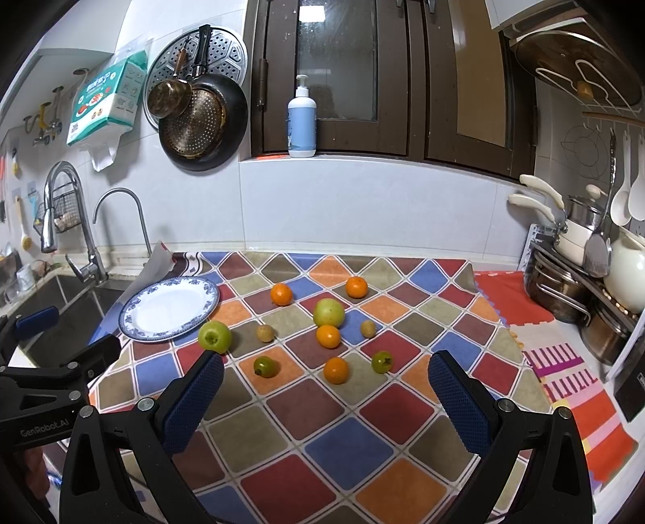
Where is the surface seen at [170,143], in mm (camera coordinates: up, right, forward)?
(293, -341, 409)

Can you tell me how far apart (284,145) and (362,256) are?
1.041 feet

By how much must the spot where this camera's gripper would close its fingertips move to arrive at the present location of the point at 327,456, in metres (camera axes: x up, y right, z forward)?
(-0.147, 0.000, 0.078)

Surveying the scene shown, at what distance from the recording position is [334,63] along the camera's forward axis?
42.2 cm

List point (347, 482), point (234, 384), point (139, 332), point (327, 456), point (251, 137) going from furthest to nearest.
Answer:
point (251, 137) > point (139, 332) > point (234, 384) > point (327, 456) > point (347, 482)

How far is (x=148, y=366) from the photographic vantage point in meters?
0.29

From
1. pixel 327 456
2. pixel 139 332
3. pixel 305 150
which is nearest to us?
pixel 327 456

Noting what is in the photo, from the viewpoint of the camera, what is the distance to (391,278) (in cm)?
52.8

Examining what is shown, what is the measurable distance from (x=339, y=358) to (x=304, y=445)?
121 millimetres

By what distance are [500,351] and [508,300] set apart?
0.643ft

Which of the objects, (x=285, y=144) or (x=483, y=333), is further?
(x=285, y=144)

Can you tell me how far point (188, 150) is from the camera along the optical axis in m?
0.42

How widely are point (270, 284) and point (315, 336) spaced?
0.19 m

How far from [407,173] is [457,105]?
249 millimetres

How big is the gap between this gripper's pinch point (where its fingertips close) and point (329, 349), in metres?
0.23

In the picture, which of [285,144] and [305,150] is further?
[285,144]

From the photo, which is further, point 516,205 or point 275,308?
point 516,205

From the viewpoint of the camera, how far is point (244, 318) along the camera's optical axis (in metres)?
0.41

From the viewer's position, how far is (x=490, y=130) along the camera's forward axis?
1.491ft

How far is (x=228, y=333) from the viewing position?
0.33 metres

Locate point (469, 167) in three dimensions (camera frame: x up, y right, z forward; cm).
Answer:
(27.8, 36.3, 50.6)

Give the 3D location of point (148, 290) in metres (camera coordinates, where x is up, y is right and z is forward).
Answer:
(-0.028, -0.397, 0.454)

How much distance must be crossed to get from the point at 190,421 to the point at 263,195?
1.660ft

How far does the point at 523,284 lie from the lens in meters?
0.50

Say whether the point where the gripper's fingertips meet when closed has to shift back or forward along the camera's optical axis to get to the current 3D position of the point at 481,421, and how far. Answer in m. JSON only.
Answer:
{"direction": "back", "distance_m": 0.071}

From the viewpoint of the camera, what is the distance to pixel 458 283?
0.51 meters

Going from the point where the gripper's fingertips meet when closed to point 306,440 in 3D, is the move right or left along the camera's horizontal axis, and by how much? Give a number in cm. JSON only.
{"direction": "left", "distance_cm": 2.2}
